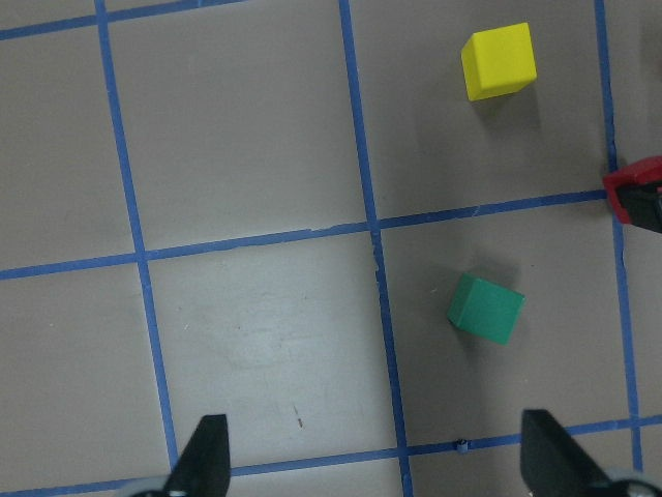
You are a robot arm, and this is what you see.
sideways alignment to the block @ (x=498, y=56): 129 millimetres right
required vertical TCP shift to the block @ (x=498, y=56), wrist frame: 197 millimetres up
